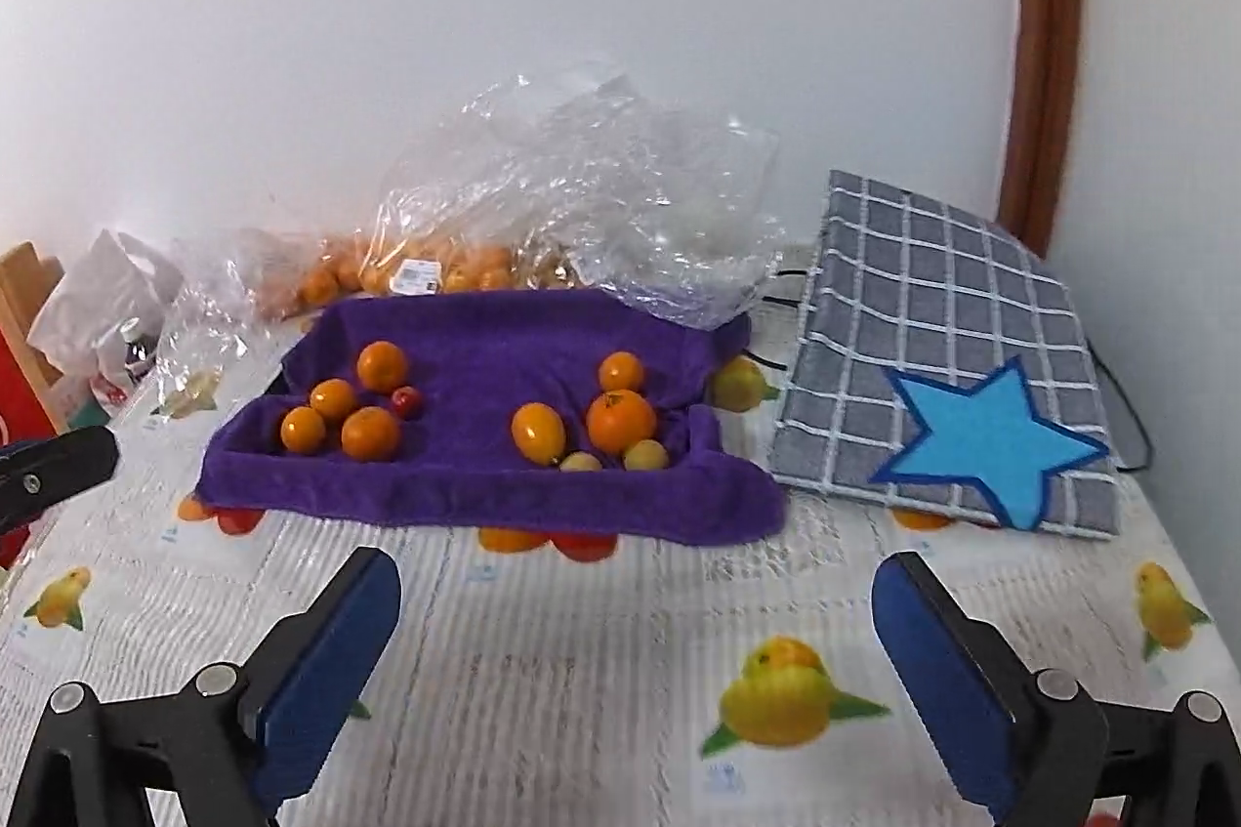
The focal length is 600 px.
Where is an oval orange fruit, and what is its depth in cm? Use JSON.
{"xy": [622, 416], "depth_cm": 36.3}
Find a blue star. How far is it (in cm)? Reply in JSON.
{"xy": [985, 434], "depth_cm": 34.3}
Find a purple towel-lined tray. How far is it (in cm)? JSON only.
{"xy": [486, 354], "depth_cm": 48.1}
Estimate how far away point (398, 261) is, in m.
0.572
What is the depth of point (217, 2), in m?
0.464
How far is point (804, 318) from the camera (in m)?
0.446
